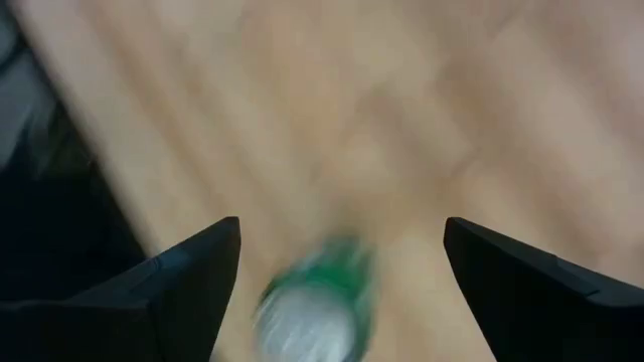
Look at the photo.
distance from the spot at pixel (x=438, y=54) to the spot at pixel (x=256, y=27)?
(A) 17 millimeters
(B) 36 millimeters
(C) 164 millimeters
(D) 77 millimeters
C
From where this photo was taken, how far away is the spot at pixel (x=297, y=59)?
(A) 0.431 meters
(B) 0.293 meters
B
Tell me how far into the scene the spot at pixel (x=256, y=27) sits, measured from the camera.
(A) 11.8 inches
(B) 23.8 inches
A
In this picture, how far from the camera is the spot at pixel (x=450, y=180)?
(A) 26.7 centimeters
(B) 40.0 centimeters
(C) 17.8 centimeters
A
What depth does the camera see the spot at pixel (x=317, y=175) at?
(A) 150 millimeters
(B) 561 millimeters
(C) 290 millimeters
C
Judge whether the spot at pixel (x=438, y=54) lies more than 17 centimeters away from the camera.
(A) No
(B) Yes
B
